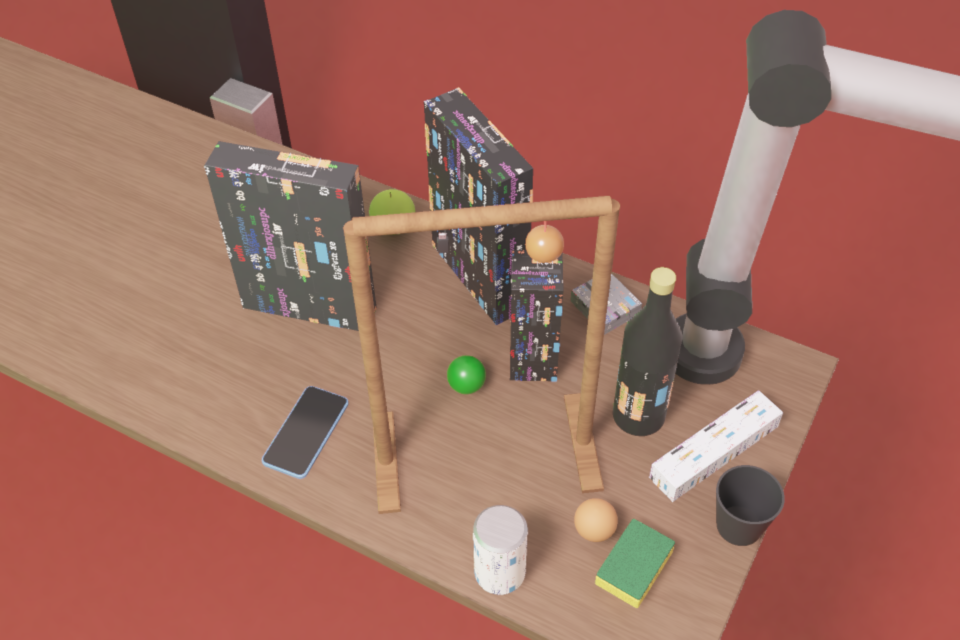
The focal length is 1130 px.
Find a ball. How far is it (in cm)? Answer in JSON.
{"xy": [596, 520], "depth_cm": 145.9}
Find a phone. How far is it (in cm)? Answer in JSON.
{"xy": [305, 432], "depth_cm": 160.2}
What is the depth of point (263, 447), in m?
1.597
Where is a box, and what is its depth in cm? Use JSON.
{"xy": [288, 230], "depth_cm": 158.2}
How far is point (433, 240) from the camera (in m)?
1.822
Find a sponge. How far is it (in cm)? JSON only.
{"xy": [635, 563], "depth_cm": 144.7}
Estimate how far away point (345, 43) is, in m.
3.606
